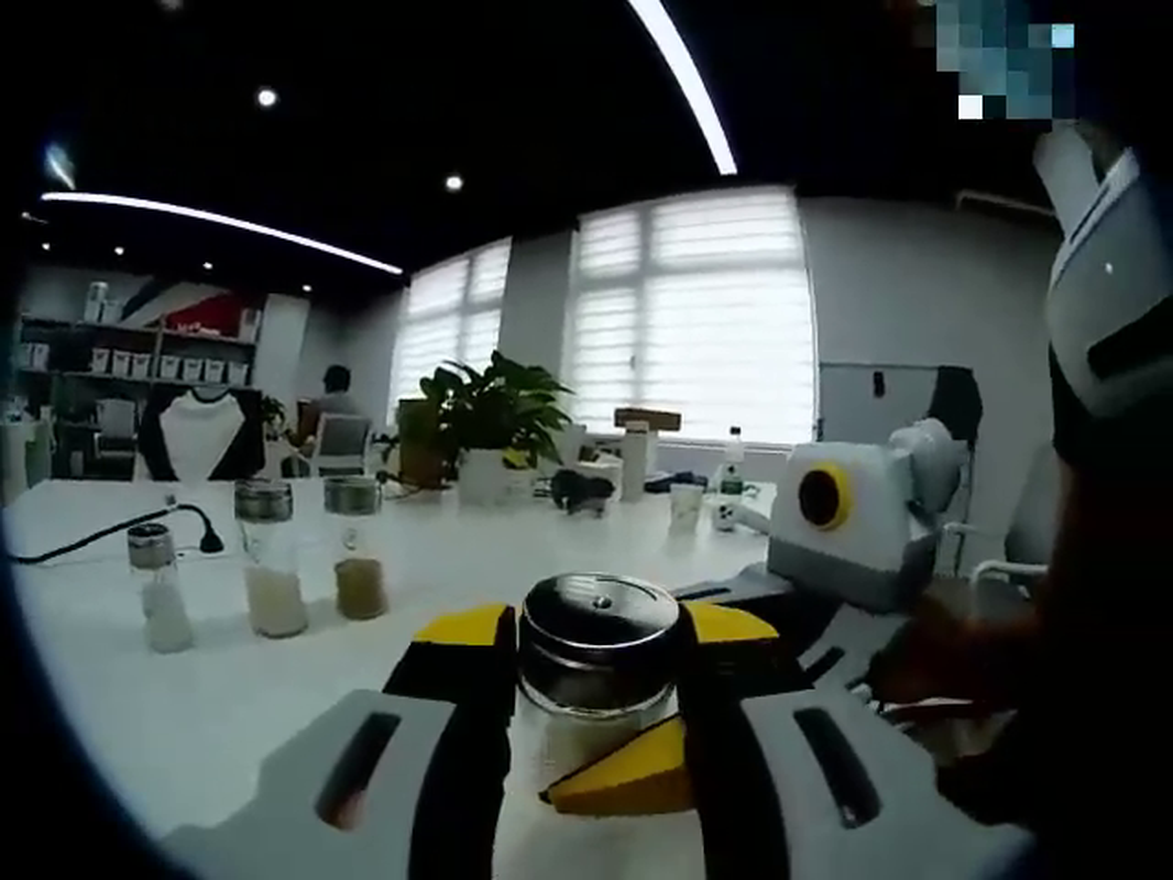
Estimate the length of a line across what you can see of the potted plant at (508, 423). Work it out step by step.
True size ≈ 32.6 cm
Edges: (436, 441), (562, 410)
Size in the image = √((562 − 436)² + (441 − 410)²) = 130 px
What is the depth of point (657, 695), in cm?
8.9
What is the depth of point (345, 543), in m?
0.27
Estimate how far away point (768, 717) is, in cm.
4.8
